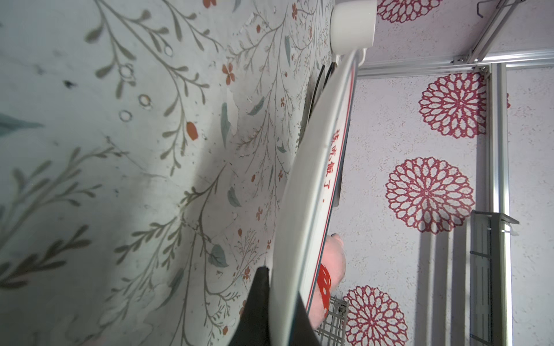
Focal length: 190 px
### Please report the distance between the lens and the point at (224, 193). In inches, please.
6 in

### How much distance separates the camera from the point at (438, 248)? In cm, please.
52 cm

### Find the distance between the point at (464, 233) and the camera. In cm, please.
51 cm

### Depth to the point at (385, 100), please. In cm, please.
67 cm

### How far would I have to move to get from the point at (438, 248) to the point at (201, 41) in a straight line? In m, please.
0.69 m

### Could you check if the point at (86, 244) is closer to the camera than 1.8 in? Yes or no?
No

